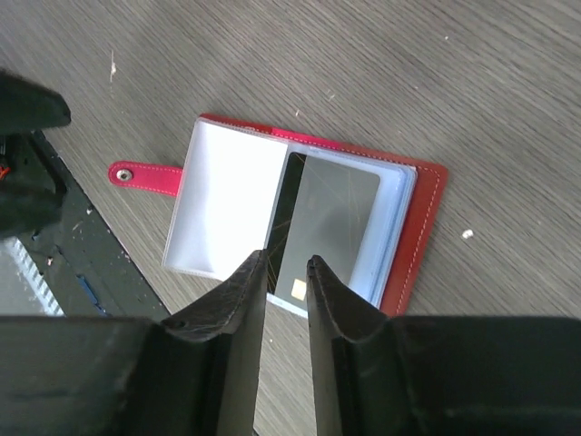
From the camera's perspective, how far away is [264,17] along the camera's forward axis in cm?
21.3

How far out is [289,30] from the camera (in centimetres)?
20.7

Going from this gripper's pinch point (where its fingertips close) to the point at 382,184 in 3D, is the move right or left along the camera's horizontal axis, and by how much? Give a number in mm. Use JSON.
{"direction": "right", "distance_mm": 48}

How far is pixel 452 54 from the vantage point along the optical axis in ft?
0.558

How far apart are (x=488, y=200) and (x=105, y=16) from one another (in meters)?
0.300

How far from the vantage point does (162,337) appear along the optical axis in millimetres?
39

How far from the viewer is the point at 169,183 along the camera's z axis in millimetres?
245

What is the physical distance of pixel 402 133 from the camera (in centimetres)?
18.4

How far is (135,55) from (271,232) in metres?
0.174

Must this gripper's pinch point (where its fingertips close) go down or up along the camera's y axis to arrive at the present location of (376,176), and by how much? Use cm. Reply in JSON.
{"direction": "up", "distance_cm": 3.8}

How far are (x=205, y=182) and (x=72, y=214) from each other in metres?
0.166

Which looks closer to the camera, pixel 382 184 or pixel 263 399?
pixel 382 184

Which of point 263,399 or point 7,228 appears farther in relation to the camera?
point 263,399

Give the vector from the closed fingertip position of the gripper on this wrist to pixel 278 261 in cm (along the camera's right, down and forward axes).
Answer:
(-0.5, 0.8, 6.2)

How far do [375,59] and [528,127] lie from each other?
0.081 m

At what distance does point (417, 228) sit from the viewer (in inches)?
7.04

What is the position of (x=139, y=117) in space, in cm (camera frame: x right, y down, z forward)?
(-11.5, -7.5, 26.6)

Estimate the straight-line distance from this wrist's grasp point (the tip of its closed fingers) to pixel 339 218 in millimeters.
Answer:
54

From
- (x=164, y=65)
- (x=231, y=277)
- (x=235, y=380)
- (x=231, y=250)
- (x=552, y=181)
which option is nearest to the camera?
(x=235, y=380)

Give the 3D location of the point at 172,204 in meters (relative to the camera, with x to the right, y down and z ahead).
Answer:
(-0.087, -0.009, 0.258)

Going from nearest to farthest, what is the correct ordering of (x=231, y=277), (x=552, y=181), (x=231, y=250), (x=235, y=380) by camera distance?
1. (x=235, y=380)
2. (x=231, y=277)
3. (x=552, y=181)
4. (x=231, y=250)

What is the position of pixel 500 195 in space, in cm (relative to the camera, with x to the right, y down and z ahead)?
(9.8, -1.0, 16.6)

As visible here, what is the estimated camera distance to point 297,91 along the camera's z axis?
0.208 m

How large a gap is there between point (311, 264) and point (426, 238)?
0.079 m

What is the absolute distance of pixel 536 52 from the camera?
156mm

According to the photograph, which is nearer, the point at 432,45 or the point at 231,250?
the point at 432,45

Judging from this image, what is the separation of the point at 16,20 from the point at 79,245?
8.56 inches
